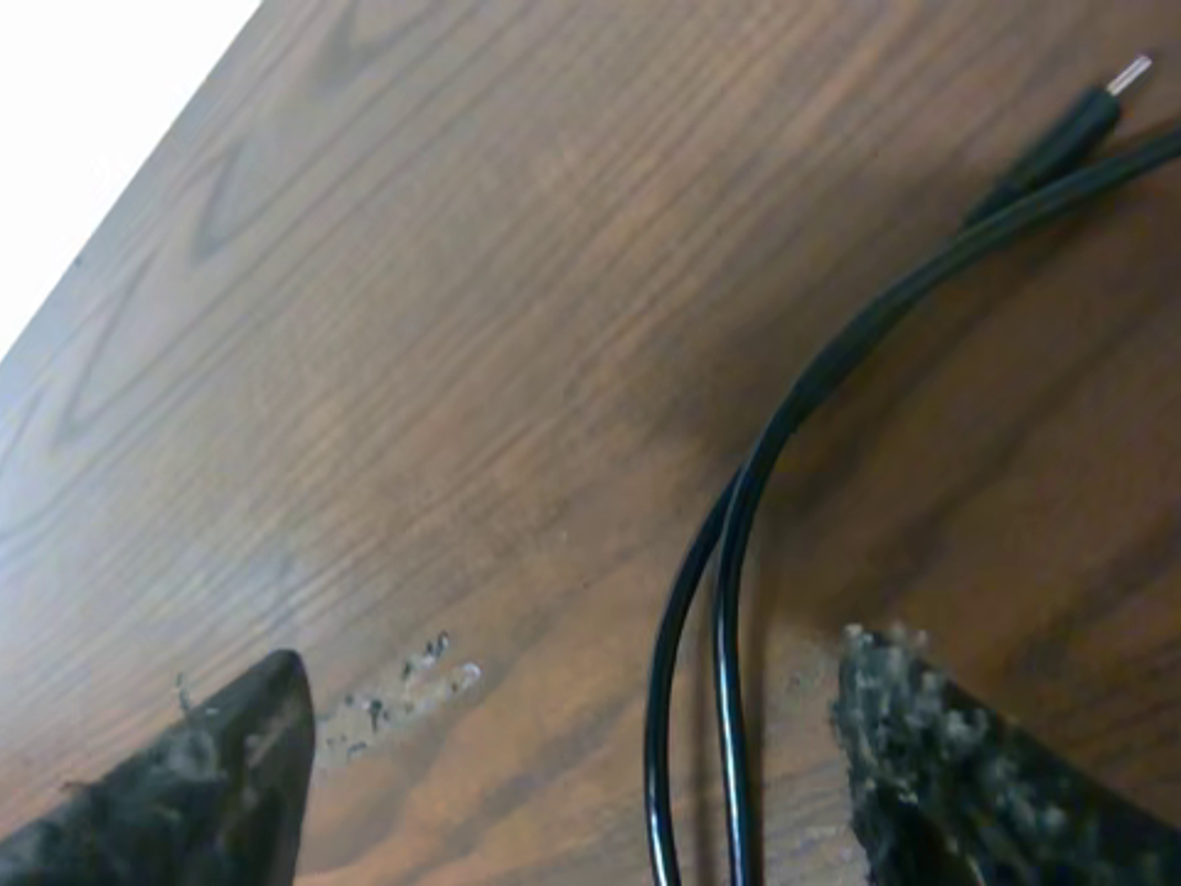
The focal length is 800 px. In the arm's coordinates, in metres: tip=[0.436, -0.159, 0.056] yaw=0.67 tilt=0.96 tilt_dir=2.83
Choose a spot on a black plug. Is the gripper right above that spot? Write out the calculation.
Black plug: pixel (1091, 119)
Where the gripper would land: (775, 724)
Error right in the picture ≈ 0.065 m
Error up in the picture ≈ 0.093 m
Picture right, in the arm's axes = (cos(yaw), sin(yaw)) = (cos(0.67), sin(0.67)) = (0.784, 0.621)
Picture up, in the arm's axes = (-sin(yaw), cos(yaw)) = (-0.621, 0.784)
Move = error right · picture right + error up · picture up = 0.065 · (0.784, 0.621) + 0.093 · (-0.621, 0.784) = (-0.007, 0.113) m
Target = tip + move = (0.436, -0.159) + (-0.007, 0.113) = (0.429, -0.046) m
Distance to move = √((-0.007)² + 0.113²) = 0.113 m
Lined up (within 0.02 m)? 0.113 ≥ 0.02, so no
